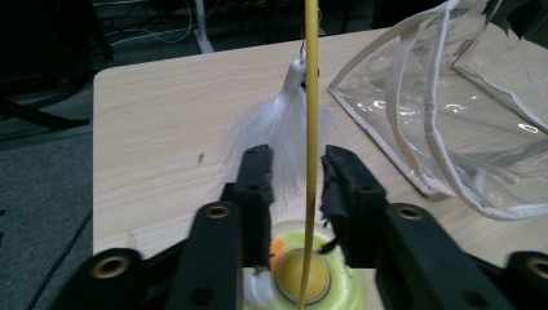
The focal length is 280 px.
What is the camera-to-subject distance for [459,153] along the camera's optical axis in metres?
0.34

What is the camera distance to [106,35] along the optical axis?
5.672 feet

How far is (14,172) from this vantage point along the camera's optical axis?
103.2 centimetres

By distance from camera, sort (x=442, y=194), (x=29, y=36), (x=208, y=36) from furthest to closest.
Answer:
(x=208, y=36) > (x=29, y=36) > (x=442, y=194)

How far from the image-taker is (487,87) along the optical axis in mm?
442

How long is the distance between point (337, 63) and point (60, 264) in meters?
0.96

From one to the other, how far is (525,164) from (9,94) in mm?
1785

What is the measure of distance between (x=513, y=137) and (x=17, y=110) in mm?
1455

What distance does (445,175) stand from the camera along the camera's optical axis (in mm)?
199

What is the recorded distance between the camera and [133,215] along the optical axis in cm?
26.8

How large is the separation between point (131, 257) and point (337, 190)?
6.0 cm

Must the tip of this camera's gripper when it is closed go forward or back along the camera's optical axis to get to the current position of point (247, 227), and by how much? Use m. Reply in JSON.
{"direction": "back", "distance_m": 0.037}

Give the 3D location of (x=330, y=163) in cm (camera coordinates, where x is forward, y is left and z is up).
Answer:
(10.3, -2.0, -0.3)

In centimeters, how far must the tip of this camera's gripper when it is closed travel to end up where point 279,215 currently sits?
17.0

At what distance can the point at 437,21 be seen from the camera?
240 mm

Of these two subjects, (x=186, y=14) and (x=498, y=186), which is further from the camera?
(x=186, y=14)

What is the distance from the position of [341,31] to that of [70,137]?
54.65 inches

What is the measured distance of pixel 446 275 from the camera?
0.05m

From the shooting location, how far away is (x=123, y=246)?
0.25 metres

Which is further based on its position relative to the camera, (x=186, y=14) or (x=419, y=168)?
(x=186, y=14)

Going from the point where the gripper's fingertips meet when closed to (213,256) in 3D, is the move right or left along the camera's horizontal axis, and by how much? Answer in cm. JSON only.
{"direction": "left", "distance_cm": 2.2}

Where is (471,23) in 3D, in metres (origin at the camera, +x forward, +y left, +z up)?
(0.398, -0.282, 0.188)

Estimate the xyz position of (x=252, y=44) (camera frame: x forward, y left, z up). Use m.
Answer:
(1.763, 0.135, 0.697)

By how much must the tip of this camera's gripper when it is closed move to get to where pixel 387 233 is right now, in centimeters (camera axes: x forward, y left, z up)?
(-4.4, -1.8, -1.2)

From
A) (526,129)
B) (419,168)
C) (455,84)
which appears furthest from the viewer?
(455,84)

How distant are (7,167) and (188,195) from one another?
1.19m

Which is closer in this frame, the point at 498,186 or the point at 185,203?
the point at 185,203
